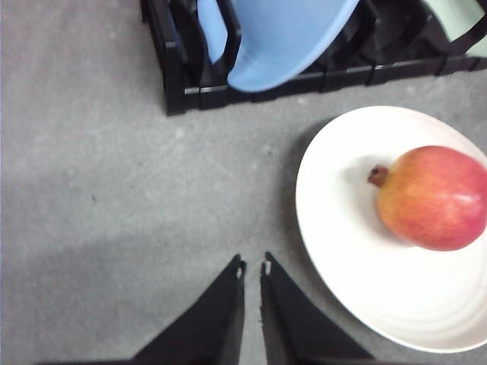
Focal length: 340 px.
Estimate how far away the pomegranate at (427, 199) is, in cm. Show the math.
Real span ≈ 7.3 cm
Edges: (427, 146), (427, 248)
Apparent span = 248 - 146 = 102 px
Distance from the camera = focal length · real span / apparent span = 340 · 7.3 / 102 = 24.3 cm
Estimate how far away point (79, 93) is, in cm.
29.4
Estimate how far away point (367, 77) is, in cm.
35.6
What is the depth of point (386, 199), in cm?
25.9
